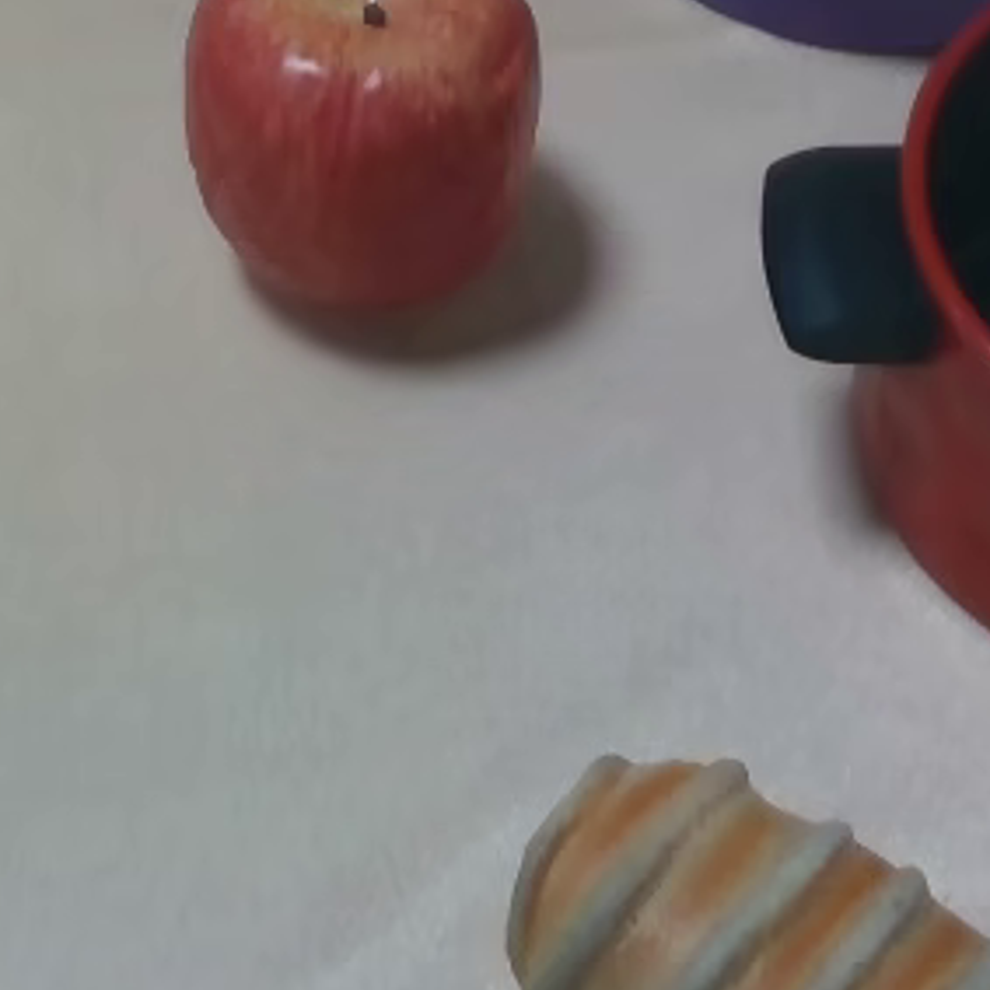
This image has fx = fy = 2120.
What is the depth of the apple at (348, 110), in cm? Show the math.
True size: about 7.2 cm
Edges: (187, 110), (536, 110)
Size in pixels = 536 - 187 = 349 px
Depth = focal length * true size / size in pixels = 2120 * 7.2 / 349 = 43.7 cm
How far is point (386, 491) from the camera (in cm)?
45.4
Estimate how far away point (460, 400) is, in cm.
46.6
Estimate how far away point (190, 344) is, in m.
0.479
